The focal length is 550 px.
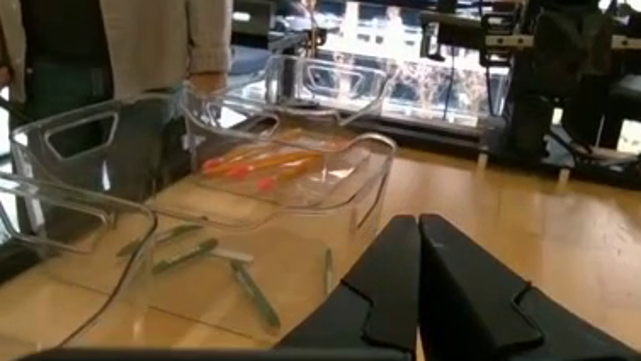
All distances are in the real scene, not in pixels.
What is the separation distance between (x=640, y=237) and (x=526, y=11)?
0.929 feet

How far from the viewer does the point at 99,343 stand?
1.208 feet

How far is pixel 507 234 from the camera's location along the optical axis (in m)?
0.548

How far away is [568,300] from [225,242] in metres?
0.295

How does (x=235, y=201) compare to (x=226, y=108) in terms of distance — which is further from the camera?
(x=226, y=108)

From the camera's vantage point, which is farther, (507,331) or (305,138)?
(305,138)

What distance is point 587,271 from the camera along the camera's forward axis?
0.484m

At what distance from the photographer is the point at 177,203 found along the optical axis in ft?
1.840

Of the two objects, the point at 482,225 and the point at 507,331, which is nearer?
the point at 507,331

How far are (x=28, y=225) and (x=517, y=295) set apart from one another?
1.531ft

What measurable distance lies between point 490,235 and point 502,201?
94 mm

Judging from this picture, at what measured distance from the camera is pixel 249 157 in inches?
26.68

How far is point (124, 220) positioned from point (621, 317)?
16.95 inches

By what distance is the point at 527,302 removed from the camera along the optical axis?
67 mm

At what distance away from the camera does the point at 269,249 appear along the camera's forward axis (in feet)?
1.613

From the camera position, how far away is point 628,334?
15.85 inches

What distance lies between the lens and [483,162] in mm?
731

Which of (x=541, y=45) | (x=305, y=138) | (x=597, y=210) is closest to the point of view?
(x=541, y=45)

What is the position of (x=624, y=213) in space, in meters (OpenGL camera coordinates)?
(0.354, -0.039, -0.613)

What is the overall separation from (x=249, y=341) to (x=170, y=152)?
0.931 ft

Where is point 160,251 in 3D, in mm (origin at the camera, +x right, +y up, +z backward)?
(-132, -58, -475)

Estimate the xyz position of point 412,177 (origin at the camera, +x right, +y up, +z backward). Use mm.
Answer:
(113, 4, -670)

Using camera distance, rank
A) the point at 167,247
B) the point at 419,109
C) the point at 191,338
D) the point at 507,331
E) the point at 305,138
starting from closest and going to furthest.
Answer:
the point at 507,331 → the point at 191,338 → the point at 167,247 → the point at 305,138 → the point at 419,109
